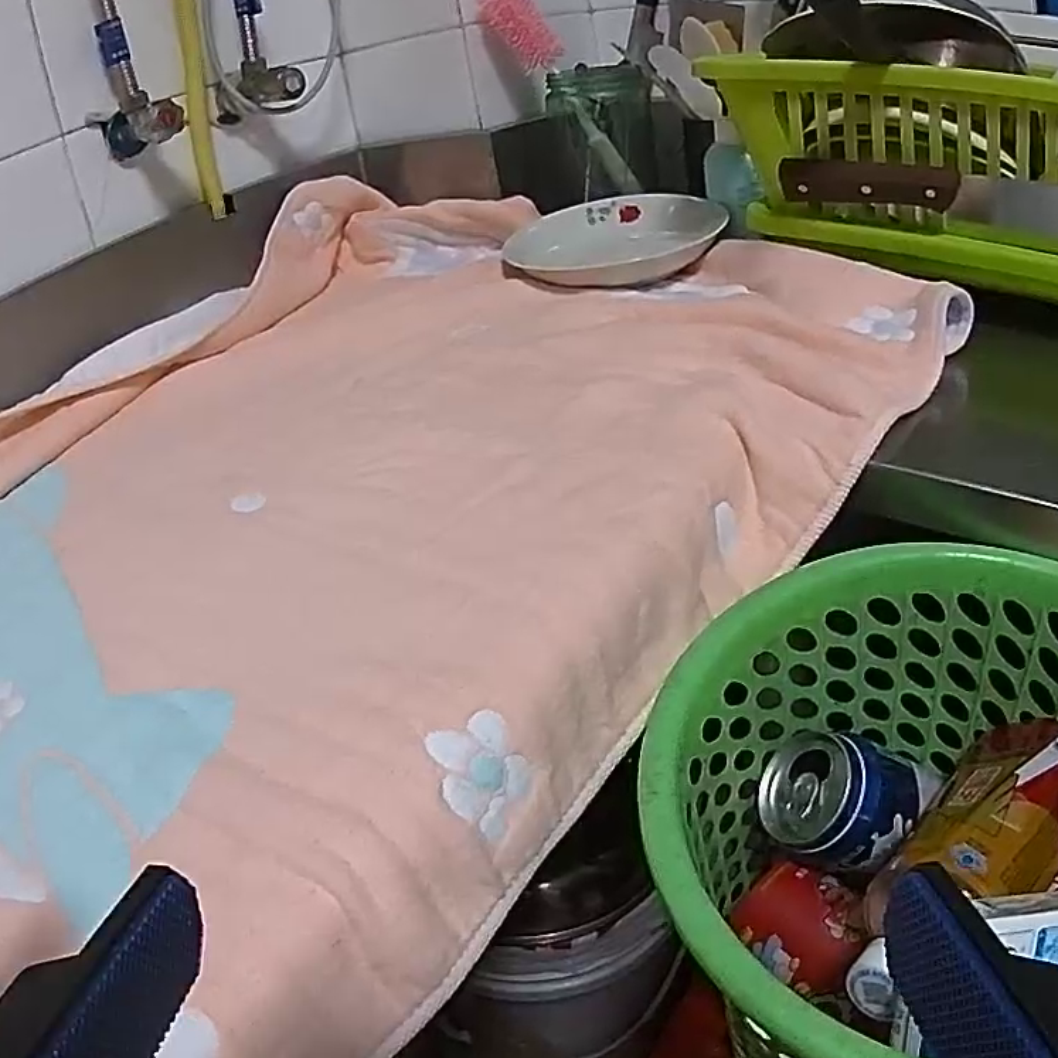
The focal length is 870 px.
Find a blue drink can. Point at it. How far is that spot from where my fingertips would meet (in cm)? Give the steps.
Where the fingertips would meet: at (543, 870), depth ≈ 12.9 cm
Blue drink can: at (840, 803), depth ≈ 35.7 cm
Ahead = object depth - fingertip depth = 35.7 - 12.9 = 22.8 cm
Right of the fingertips ≈ 13.1 cm
Down from the fingertips ≈ 3.8 cm
Straight-line distance = √(ahead² + right² + down²) = √(22.8² + 13.1² + 3.8²) = 26.6 cm
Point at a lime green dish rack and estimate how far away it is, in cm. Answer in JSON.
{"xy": [990, 125], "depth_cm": 41.6}
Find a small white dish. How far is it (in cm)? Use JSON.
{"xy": [612, 259], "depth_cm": 63.1}
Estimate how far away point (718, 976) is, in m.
0.24
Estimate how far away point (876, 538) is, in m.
0.42
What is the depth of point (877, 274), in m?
0.49
